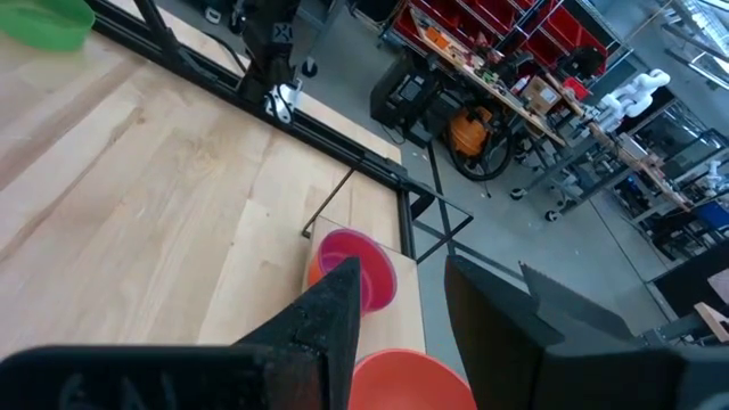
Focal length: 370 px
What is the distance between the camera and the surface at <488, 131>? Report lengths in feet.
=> 10.9ft.
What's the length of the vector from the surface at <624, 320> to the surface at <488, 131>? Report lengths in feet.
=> 6.9ft.
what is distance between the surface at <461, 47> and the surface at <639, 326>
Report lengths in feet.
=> 10.0ft.
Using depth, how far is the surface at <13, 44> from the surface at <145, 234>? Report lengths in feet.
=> 1.1ft.
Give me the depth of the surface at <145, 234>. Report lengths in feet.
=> 1.4ft.
